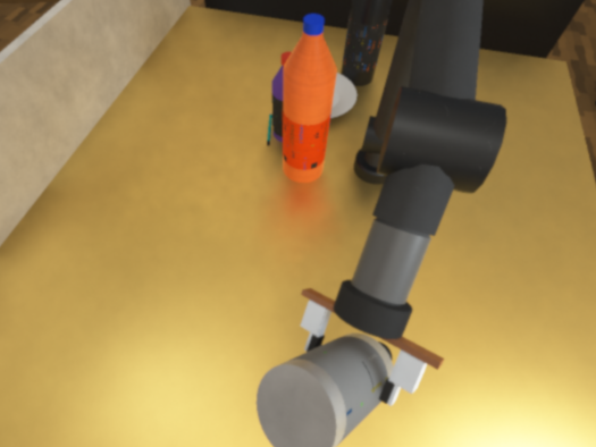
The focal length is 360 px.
The estimated distance from the bottle seen at (321, 396) to pixel (353, 58) is 85.1 cm.
Pixel (420, 210) sits 27.2 cm from the camera.
The distance from the camera to the bottle seen at (321, 396) is 23.8 cm.
